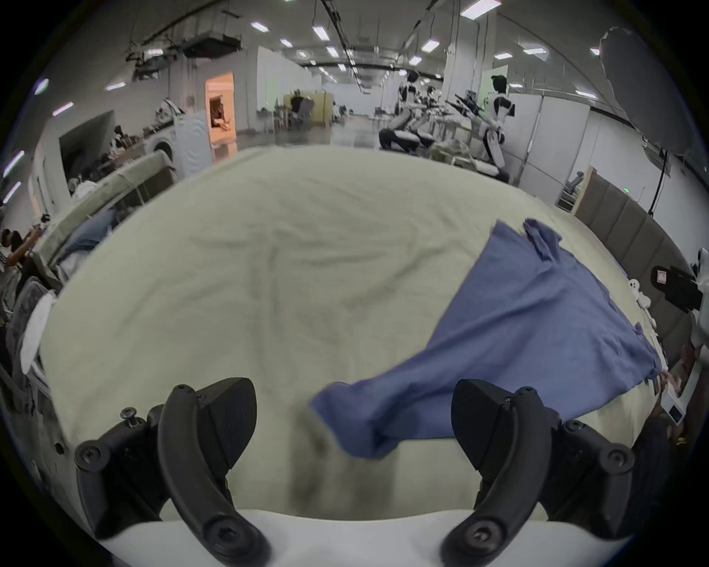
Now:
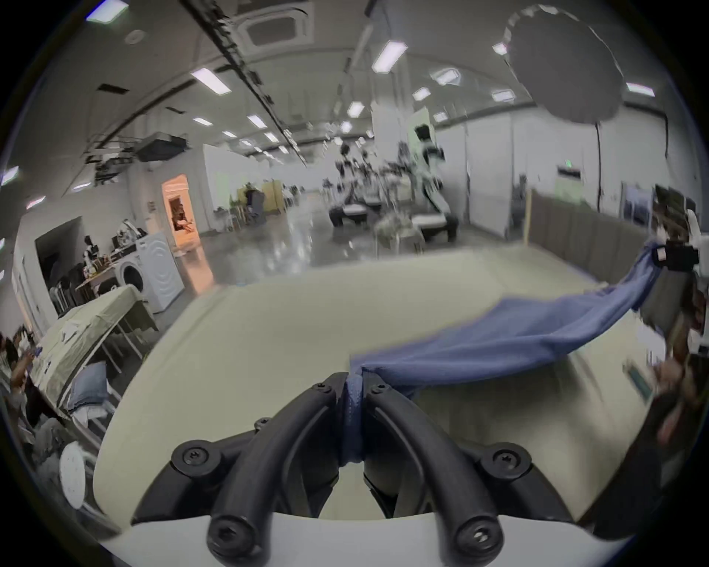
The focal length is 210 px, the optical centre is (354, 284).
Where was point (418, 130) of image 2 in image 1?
[495, 79]
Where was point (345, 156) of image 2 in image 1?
[410, 83]
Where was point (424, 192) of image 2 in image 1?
[484, 139]
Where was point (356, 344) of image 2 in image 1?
[424, 192]
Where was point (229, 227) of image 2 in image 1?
[270, 129]
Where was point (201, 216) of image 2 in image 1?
[242, 115]
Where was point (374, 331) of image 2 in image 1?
[441, 191]
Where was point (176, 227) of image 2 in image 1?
[213, 124]
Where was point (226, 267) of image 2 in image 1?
hidden
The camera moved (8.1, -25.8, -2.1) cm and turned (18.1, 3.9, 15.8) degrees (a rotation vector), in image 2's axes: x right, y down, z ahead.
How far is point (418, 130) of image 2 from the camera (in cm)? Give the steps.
In image 1: (495, 79)
Lens distortion: too large to triangulate
Depth by eye: about 204.5 cm
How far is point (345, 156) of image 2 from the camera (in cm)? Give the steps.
In image 1: (410, 83)
Lens distortion: too large to triangulate
Depth by eye: about 335.5 cm
